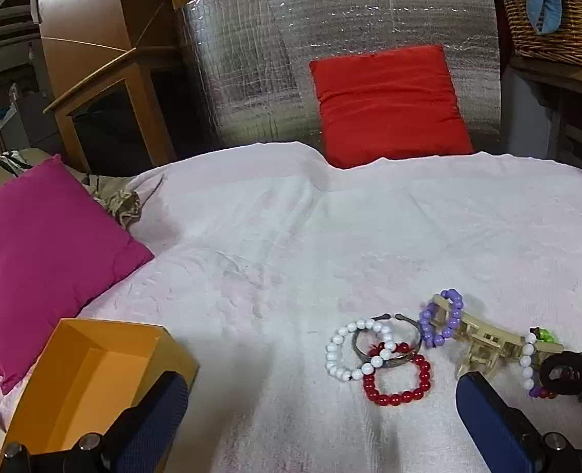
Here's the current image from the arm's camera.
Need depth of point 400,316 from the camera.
278 mm

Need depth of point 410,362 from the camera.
237 mm

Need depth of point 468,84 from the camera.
821 mm

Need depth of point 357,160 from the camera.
768 mm

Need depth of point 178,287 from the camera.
423 mm

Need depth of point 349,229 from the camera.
444 mm

